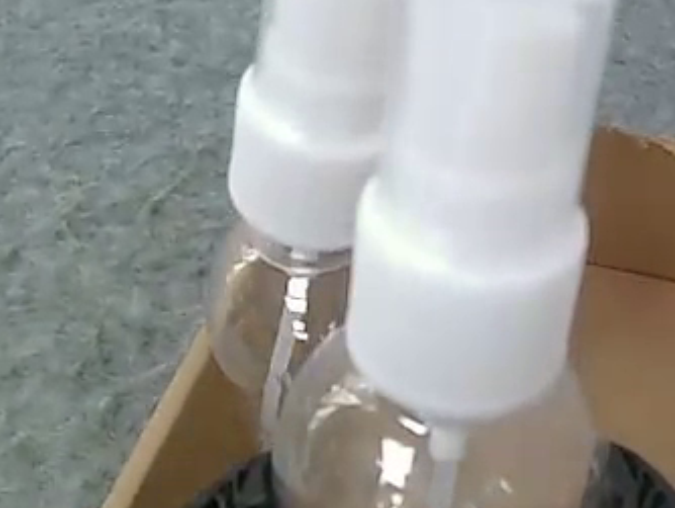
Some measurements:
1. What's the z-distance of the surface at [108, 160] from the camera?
309 millimetres
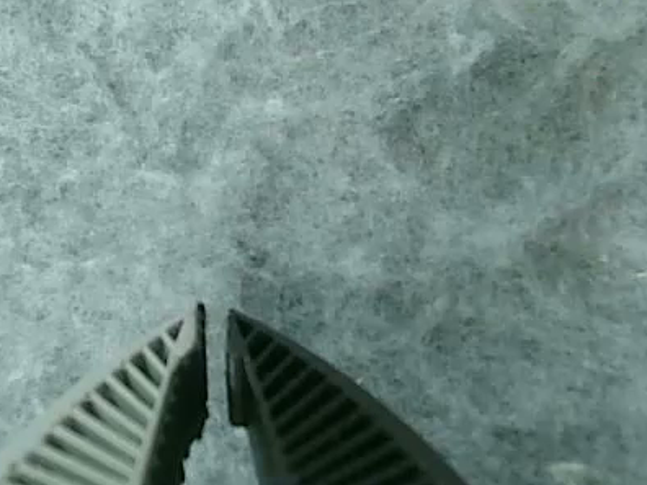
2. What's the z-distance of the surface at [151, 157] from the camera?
160 millimetres
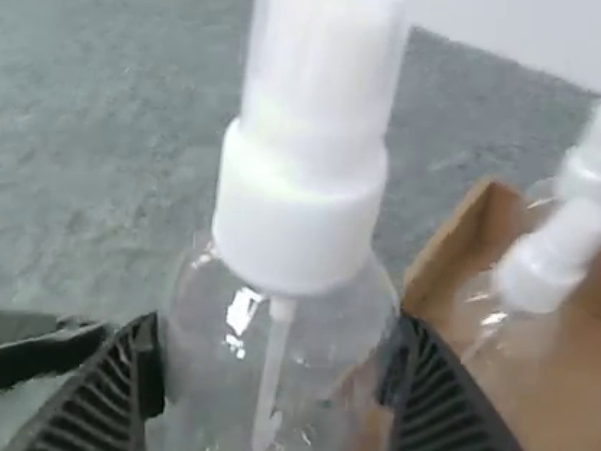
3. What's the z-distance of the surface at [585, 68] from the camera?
445 millimetres
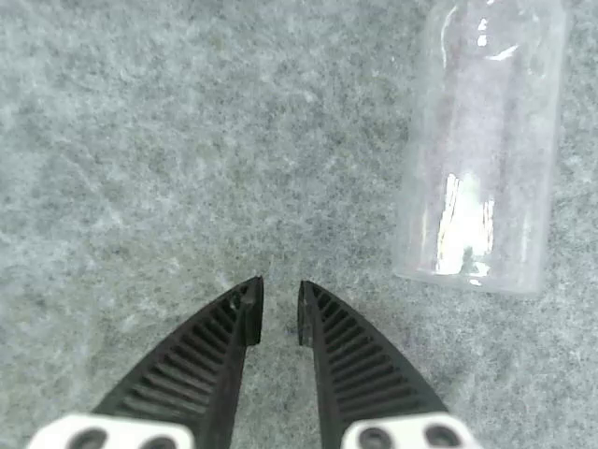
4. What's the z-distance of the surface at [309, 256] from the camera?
137 millimetres
